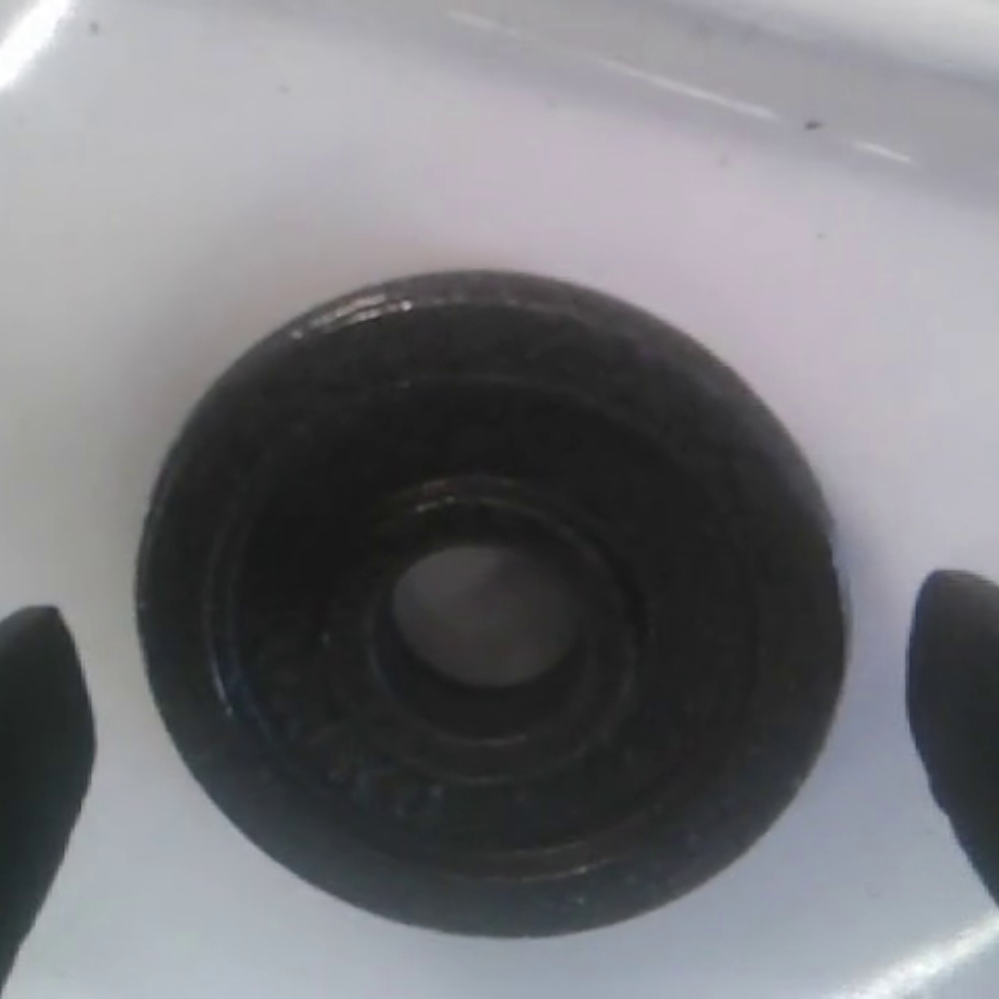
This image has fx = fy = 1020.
[request] Hey, how wide's the black plate?
A: 2.6cm
B: 8.8cm
C: 3.9cm
D: 5.9cm
[reply] B
[request] depth from camera for the black plate
A: 13.8cm
B: 9.1cm
[reply] A
